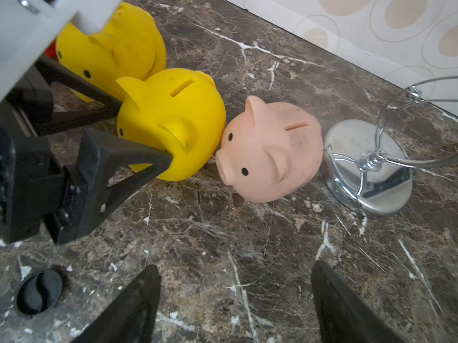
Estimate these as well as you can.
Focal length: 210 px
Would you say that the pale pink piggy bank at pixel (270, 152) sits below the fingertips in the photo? no
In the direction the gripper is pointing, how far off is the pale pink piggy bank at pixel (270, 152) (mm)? 108 mm
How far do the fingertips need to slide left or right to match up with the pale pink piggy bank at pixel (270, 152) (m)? right: 0.031 m
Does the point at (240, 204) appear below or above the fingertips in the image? above
